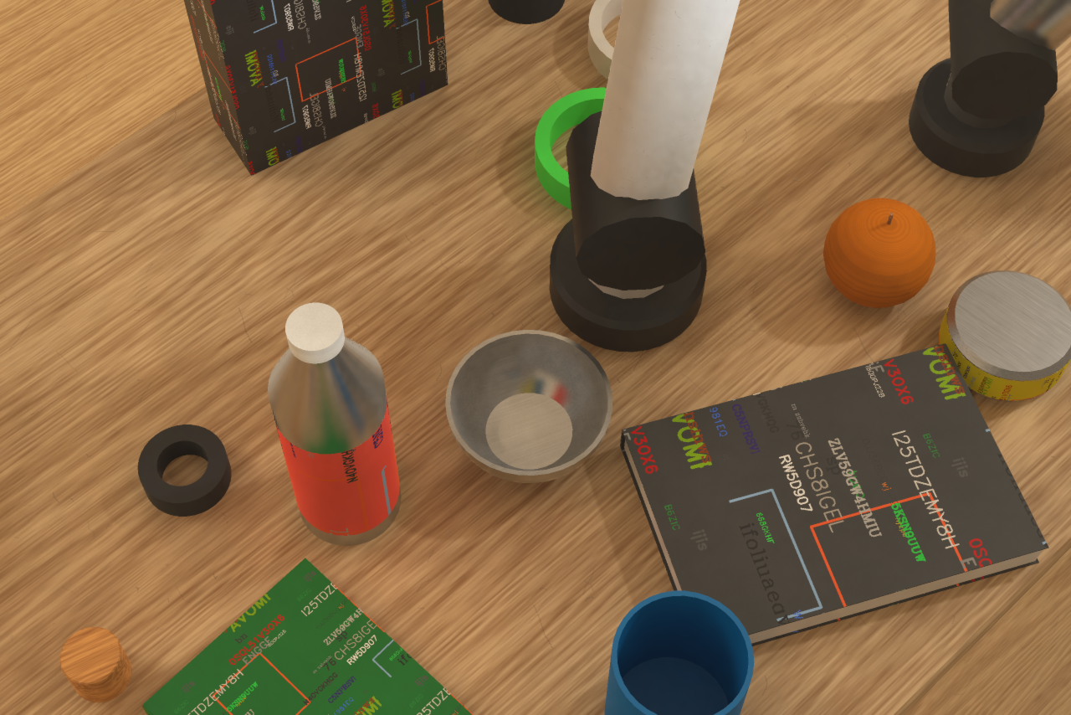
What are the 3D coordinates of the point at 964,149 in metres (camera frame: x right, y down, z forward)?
(0.299, -0.145, 1.150)

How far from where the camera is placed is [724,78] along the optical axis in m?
1.22

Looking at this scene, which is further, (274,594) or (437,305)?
(437,305)

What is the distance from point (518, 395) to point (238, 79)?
0.915 feet

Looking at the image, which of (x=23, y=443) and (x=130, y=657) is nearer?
(x=130, y=657)

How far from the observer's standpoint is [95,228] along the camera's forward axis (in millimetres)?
1151

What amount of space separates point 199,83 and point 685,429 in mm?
1195

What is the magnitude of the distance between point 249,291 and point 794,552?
1.334 ft

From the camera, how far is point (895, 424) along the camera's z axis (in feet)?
3.44

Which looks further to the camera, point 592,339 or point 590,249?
point 592,339

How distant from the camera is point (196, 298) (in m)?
1.12

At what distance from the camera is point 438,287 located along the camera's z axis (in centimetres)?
112.7

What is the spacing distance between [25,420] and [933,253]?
0.60 metres

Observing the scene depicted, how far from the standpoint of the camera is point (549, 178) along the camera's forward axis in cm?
115.2

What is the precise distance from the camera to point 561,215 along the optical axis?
1.16m

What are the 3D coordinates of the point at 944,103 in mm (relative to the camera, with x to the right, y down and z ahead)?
(289, -179, 1167)

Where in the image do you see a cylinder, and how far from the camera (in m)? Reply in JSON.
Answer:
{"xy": [95, 664], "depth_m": 0.953}

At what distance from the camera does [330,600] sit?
39.15 inches
